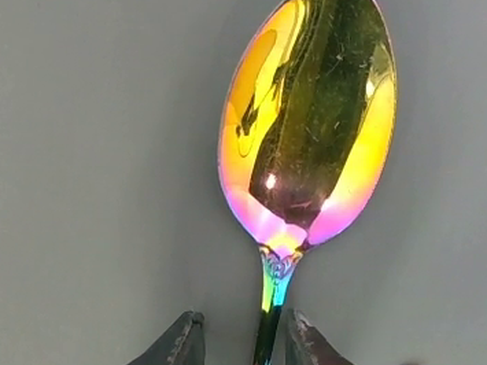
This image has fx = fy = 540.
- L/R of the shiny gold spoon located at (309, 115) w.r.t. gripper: Right.
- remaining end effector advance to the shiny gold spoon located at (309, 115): 22 millimeters.
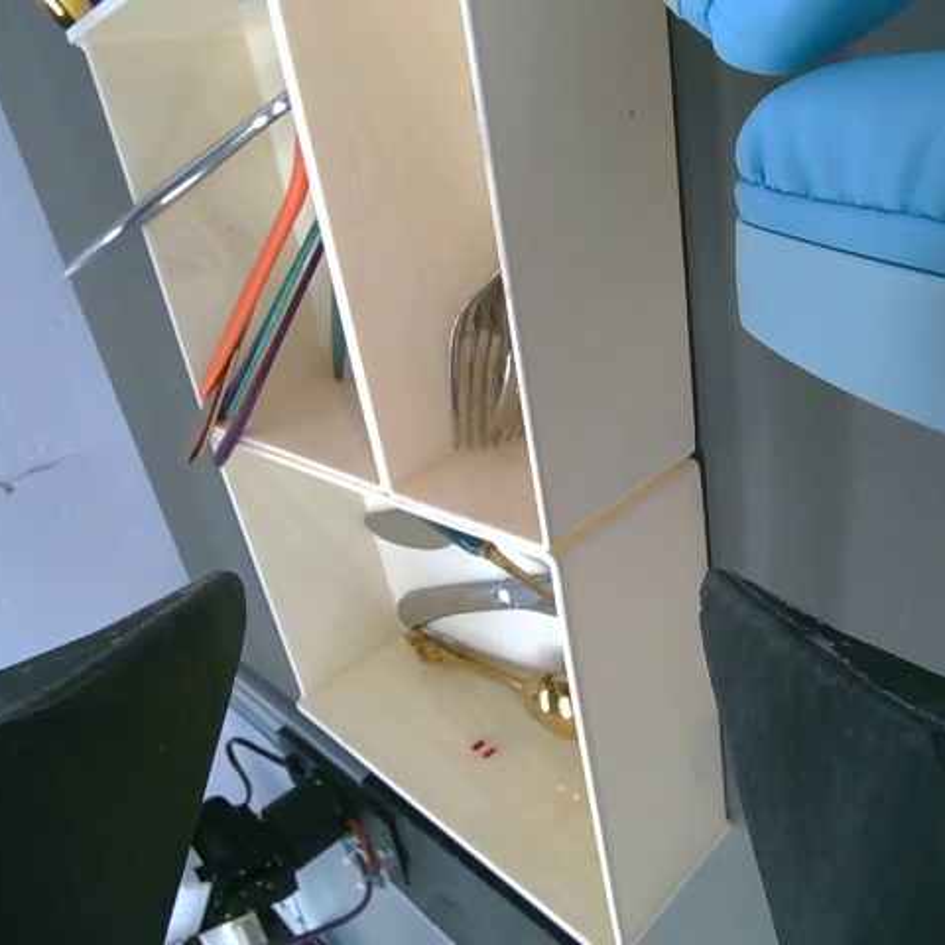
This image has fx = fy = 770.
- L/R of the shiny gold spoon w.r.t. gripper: Right.
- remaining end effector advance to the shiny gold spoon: 68 millimeters.
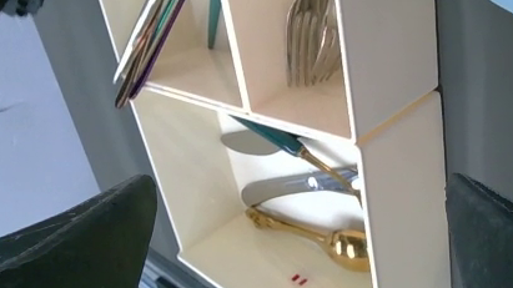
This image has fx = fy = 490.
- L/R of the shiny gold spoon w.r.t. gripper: Right.
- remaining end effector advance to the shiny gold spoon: 71 millimeters.
